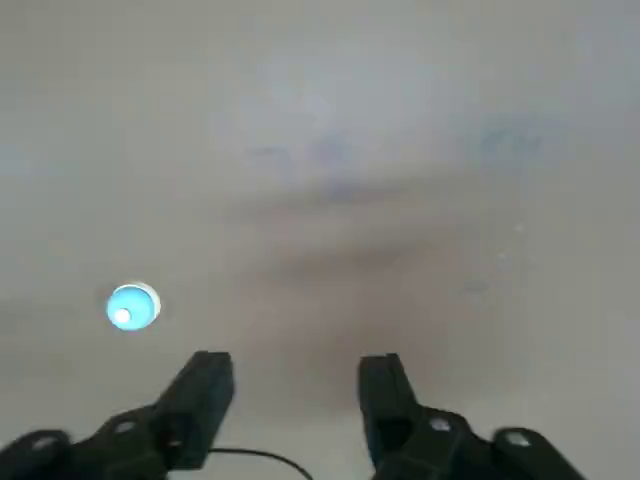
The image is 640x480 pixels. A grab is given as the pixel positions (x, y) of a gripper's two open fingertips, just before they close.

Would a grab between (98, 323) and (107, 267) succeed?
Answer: No

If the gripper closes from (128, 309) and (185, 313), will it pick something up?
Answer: No

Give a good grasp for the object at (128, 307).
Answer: [[113, 282], [157, 326]]

